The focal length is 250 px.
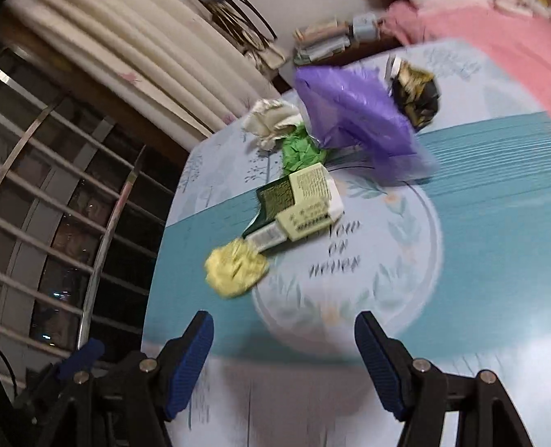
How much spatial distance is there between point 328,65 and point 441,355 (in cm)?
105.5

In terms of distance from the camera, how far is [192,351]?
0.084 m

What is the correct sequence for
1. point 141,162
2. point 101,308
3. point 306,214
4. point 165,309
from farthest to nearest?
point 141,162 > point 101,308 > point 165,309 > point 306,214

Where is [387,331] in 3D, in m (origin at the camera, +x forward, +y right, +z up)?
(0.166, 0.087, -0.082)

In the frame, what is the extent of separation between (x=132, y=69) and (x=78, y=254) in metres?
0.503

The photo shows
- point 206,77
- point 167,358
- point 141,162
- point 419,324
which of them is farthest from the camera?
point 141,162

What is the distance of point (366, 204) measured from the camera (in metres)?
0.232

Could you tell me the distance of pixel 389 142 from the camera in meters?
0.180

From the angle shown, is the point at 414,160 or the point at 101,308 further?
the point at 101,308

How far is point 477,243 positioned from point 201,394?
0.324 m

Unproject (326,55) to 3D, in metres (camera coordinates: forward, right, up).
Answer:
(0.845, 0.200, 0.702)

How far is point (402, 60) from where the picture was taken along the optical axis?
0.194 m

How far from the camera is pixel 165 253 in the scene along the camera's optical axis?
1.387ft

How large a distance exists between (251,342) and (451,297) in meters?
0.192

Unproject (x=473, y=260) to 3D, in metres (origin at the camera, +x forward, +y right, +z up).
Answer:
(0.148, 0.154, -0.025)

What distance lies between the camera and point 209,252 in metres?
0.345

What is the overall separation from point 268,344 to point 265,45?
1.037m

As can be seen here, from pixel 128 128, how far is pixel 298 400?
33.53 inches

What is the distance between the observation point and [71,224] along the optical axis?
1.614 ft

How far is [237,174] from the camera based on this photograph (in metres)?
0.397

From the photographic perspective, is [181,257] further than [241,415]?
Yes

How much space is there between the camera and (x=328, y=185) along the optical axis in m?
0.261
